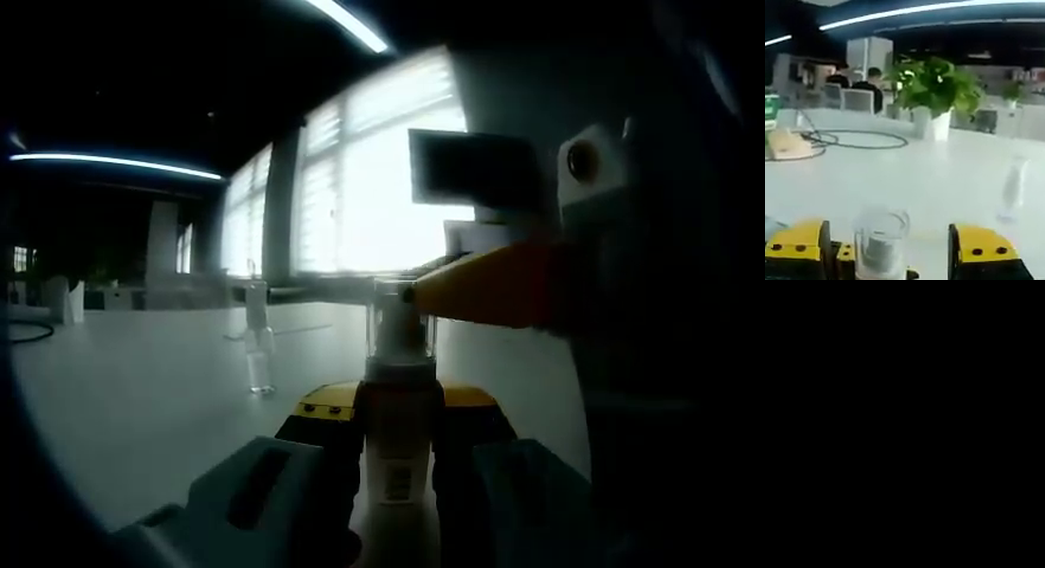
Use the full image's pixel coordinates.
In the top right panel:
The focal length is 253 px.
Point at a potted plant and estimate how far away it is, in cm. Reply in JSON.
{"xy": [937, 91], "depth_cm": 87.0}
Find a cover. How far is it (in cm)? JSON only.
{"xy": [879, 243], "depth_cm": 11.5}
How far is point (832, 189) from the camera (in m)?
0.435
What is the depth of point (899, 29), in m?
5.291
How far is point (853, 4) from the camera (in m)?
4.213
